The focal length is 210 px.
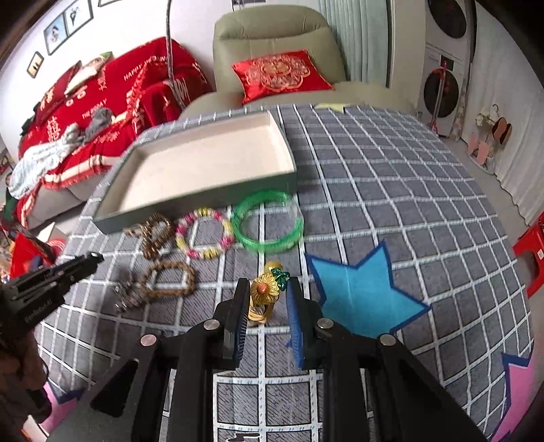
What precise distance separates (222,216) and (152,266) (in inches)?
3.86

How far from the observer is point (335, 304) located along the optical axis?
0.536 feet

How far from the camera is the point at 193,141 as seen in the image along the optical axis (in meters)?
0.37

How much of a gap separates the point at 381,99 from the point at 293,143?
0.67 meters

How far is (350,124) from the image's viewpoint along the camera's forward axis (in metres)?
0.36

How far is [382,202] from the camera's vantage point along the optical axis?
223 millimetres

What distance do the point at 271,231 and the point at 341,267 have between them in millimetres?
80

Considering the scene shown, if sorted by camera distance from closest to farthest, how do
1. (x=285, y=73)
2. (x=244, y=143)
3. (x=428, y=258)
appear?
(x=428, y=258) → (x=244, y=143) → (x=285, y=73)

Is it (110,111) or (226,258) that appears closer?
(226,258)

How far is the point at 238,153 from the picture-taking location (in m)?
0.31

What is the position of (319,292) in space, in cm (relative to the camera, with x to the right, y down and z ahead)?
(4.6, 5.2, 17.1)

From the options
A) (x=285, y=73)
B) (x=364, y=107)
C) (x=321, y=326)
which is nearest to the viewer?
(x=321, y=326)

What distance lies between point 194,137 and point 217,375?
0.39 meters

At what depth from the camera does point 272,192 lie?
23.2cm

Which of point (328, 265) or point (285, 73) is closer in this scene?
point (328, 265)

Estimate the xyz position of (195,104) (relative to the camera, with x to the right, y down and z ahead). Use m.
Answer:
(-0.294, -0.530, 0.719)

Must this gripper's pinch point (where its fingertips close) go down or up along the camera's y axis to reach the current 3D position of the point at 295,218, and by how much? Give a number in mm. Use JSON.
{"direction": "up", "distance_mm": 51}

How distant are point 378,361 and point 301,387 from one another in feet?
0.34

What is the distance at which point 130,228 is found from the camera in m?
0.24

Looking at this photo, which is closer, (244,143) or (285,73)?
(244,143)

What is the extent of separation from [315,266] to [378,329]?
0.08 metres

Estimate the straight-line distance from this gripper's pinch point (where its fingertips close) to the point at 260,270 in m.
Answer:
0.06

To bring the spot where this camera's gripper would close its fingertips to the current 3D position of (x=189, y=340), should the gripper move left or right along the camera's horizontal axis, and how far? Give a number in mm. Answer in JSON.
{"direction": "left", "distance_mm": 28}

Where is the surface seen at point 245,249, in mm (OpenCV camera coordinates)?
(-21, 17, 207)

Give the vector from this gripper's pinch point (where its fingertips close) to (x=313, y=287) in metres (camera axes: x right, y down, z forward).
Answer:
(0.040, 0.012, 0.046)

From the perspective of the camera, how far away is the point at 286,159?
276mm

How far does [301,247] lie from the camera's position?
0.661ft
